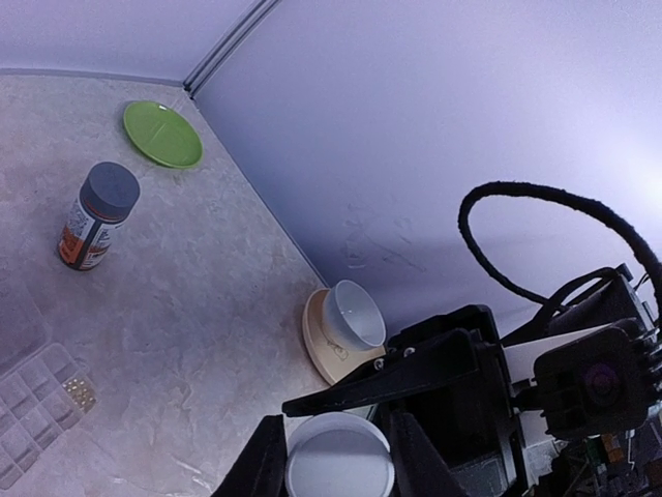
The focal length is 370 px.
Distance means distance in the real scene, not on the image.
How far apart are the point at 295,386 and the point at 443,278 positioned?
0.366m

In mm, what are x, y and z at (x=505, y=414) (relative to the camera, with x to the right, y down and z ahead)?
(77, 73, 138)

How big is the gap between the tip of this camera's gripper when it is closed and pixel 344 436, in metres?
0.008

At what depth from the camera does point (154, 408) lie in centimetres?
29.7

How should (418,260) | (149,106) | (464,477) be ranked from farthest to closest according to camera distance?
(418,260), (149,106), (464,477)

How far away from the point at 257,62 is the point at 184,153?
289 mm

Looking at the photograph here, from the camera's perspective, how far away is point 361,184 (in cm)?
69.1

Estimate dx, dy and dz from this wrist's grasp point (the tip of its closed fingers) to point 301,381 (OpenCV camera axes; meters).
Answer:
(-0.043, 0.130, 0.383)

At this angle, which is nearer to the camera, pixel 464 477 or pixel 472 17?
pixel 464 477

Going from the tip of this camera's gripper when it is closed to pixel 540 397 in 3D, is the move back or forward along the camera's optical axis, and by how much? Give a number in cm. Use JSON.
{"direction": "forward", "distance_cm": 2.1}

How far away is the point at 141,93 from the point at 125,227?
1.007ft

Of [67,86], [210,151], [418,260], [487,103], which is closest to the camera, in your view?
[67,86]

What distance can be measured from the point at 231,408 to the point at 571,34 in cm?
78.5

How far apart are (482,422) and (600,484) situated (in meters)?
4.010

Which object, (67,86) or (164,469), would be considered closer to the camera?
(164,469)

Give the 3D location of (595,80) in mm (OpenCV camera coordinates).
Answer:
(470, -301, 486)

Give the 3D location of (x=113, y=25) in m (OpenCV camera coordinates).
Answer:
(-0.353, -0.360, 0.439)

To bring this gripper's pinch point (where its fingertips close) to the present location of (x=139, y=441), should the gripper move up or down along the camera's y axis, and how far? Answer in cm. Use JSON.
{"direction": "down", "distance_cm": 12.1}

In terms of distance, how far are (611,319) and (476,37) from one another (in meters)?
0.572

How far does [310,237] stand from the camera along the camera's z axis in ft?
2.473

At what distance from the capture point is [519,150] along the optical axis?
1.884 ft

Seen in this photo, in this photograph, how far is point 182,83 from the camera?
2.367 feet

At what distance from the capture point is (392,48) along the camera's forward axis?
1.969 ft

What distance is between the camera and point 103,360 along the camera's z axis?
11.16 inches

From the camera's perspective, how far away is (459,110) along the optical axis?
593 mm

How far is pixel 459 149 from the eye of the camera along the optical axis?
0.612m

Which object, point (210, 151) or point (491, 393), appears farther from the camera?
point (210, 151)
